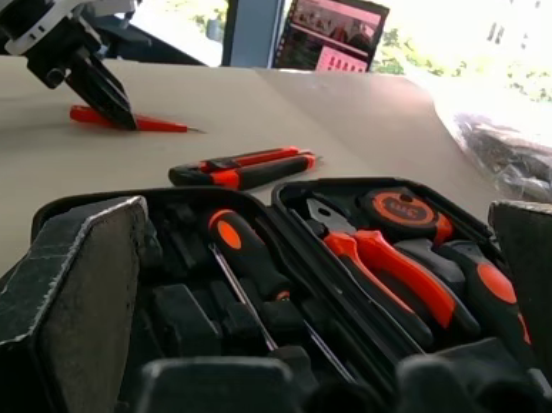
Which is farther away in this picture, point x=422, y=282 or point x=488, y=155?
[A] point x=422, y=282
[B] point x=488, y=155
[B] point x=488, y=155
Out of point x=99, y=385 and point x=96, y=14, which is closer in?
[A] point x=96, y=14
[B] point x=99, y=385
[B] point x=99, y=385
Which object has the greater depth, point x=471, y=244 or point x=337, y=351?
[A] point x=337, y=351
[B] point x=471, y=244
[B] point x=471, y=244
